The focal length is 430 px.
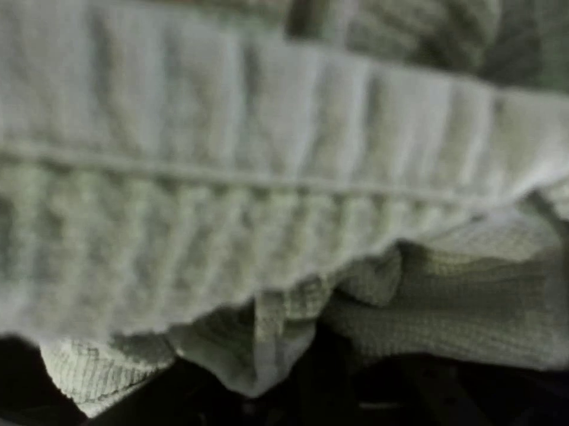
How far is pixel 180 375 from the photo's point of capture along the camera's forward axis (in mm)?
88

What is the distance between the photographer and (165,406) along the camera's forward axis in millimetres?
85

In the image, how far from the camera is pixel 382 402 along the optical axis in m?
0.082

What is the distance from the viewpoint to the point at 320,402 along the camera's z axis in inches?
2.98

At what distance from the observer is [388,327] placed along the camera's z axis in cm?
8.9

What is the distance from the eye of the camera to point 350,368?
0.086m

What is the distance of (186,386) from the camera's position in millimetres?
87
